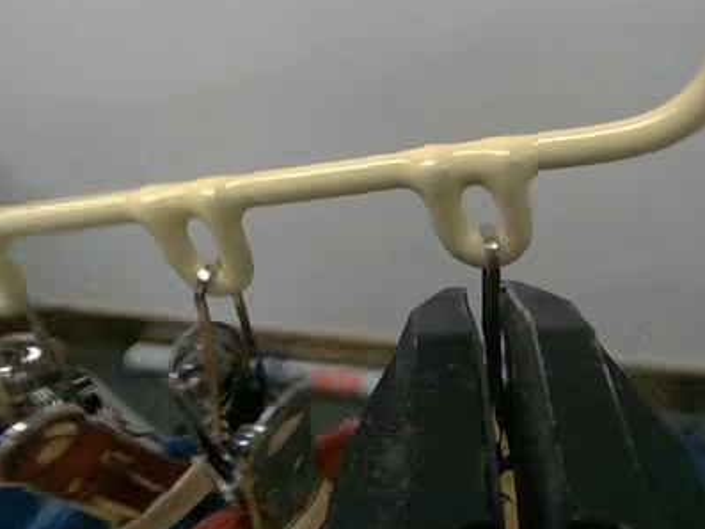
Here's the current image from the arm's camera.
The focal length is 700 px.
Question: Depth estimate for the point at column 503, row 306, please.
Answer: About 9.2 centimetres.

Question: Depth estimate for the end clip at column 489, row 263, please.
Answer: About 9.8 centimetres.

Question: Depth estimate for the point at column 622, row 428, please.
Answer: About 6.7 centimetres.

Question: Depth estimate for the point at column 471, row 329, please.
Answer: About 8.3 centimetres.

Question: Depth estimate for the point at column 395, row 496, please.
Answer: About 6.4 centimetres.

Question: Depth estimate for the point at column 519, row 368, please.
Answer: About 8.1 centimetres.

